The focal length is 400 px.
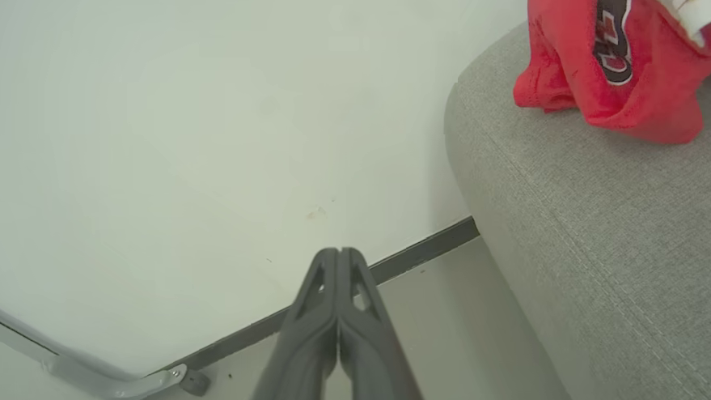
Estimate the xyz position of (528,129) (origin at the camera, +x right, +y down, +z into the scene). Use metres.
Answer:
(0.137, -0.055, 0.312)

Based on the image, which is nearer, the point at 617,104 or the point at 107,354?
the point at 617,104

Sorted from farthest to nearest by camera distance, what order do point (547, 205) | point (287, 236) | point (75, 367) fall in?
point (75, 367) → point (287, 236) → point (547, 205)

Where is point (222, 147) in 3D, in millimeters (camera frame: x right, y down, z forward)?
(-190, -73, 560)

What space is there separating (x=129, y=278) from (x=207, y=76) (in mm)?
408

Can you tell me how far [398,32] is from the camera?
49.4 centimetres

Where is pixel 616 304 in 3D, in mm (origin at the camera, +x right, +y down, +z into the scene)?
(137, 55, 201)

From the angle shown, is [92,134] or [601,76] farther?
[92,134]

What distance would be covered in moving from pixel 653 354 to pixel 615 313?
27mm

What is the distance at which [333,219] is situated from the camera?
2.130 feet

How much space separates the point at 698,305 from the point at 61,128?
26.46 inches

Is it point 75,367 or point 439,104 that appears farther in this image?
point 75,367

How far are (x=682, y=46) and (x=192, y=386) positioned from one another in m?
0.880

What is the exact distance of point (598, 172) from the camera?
0.242 metres

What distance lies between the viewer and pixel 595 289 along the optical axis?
0.215 m

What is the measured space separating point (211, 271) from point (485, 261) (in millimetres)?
476

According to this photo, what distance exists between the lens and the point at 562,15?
0.763ft

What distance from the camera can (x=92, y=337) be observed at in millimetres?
758

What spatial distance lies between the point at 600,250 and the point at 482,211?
0.548 ft

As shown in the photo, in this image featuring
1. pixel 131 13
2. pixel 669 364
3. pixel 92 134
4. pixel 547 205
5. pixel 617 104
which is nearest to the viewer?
pixel 669 364

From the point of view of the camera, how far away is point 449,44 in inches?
19.92

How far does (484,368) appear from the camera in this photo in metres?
0.525

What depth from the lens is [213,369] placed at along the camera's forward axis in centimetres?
81.5
